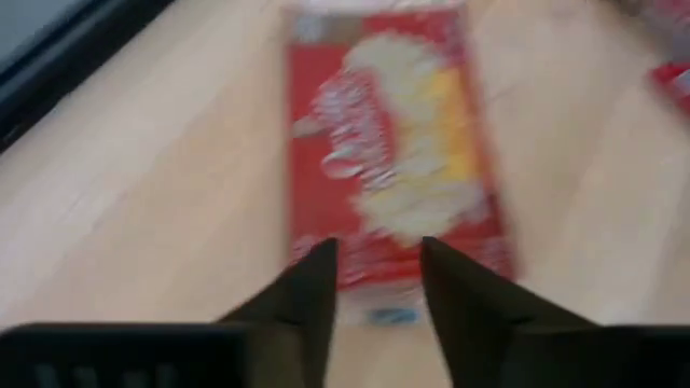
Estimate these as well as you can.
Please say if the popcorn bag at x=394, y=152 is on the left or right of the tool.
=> Right
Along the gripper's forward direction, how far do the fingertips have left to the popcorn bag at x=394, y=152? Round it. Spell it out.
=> Seven centimetres
